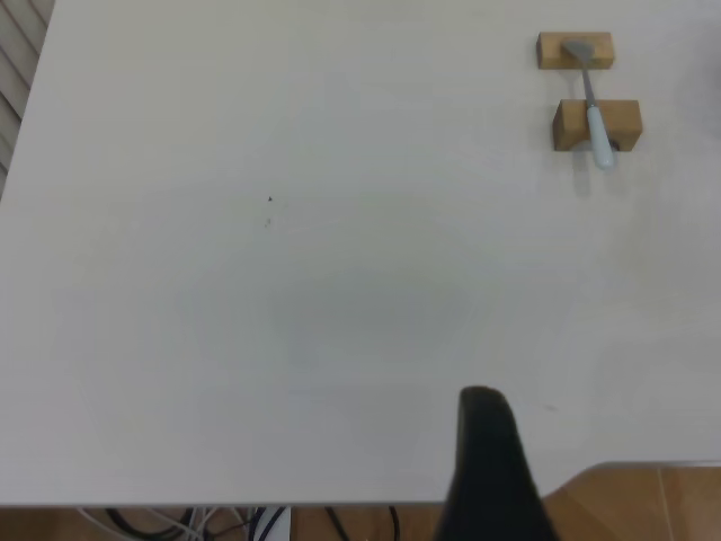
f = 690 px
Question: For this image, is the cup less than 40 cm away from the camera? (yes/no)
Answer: no cup visible

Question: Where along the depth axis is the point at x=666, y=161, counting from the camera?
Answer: about 56.1 cm

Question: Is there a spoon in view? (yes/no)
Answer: yes

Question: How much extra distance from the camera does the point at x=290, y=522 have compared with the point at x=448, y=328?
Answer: about 71.3 cm

